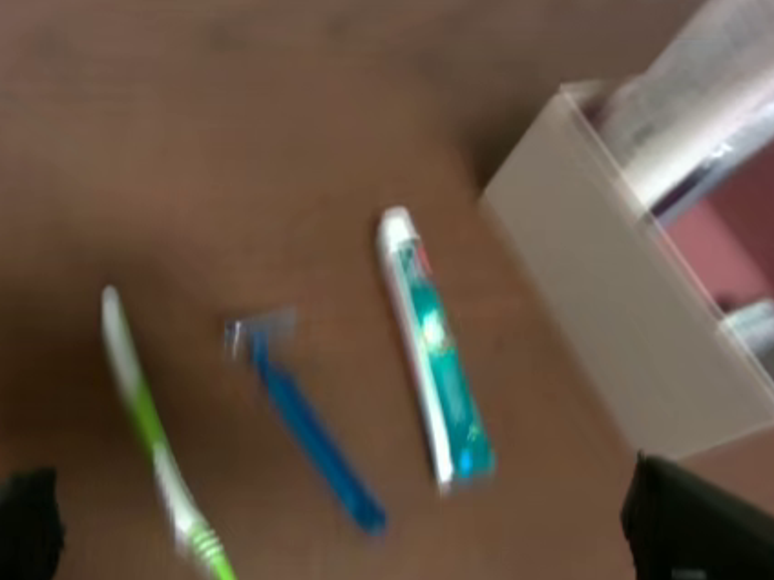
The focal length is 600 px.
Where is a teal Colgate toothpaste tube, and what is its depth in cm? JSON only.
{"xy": [459, 438], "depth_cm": 29.0}
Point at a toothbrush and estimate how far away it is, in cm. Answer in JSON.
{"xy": [194, 535], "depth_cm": 24.0}
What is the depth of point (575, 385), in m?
0.335
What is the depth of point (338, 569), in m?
0.255
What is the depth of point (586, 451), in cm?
31.5
